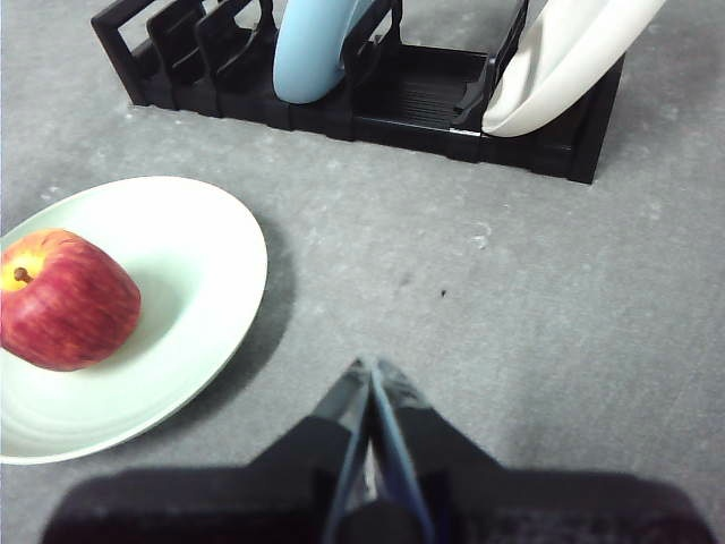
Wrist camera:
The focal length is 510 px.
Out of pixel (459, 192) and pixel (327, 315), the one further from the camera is pixel (459, 192).
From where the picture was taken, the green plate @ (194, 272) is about 34 cm away.
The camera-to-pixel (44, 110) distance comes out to 48 cm.
